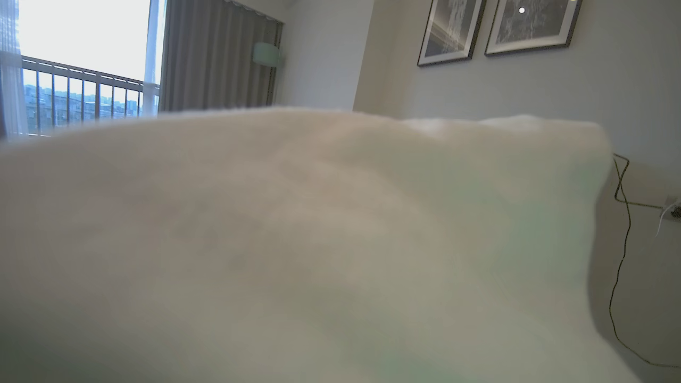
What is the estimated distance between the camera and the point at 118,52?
8.766 ft

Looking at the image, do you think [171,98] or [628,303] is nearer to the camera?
[628,303]

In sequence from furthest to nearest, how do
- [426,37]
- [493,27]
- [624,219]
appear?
[426,37], [493,27], [624,219]

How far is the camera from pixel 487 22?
145.9 cm

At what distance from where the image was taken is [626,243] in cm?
87.9

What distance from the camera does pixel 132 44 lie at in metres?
2.717

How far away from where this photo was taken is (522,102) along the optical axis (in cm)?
130.2

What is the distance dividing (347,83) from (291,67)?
118.3cm

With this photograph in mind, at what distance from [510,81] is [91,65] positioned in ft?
12.112

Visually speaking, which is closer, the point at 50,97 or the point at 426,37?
the point at 426,37

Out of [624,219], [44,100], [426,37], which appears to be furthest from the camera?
[44,100]

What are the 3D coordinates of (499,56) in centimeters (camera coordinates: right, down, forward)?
(86.0, -73.3, 140.2)

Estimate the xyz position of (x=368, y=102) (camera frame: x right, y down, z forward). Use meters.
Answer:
(0.223, -0.685, 2.025)

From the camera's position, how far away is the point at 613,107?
1015 mm

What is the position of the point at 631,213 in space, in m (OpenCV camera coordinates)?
(1.005, 0.070, 0.873)

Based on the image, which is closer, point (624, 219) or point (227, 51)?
point (624, 219)

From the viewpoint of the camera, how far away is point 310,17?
257.3 cm

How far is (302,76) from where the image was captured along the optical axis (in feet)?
8.729

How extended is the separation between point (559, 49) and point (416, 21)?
985mm

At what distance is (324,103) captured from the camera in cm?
226.2

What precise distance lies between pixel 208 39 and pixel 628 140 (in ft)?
11.603

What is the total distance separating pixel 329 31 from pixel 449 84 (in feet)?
4.048

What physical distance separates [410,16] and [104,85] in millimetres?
3080
